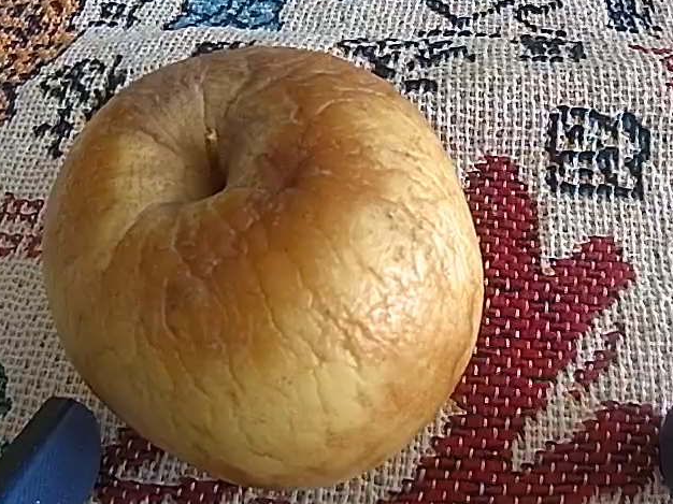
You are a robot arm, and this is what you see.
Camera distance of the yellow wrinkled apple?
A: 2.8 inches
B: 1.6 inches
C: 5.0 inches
A
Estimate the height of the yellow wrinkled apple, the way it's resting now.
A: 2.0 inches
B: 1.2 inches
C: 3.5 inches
A
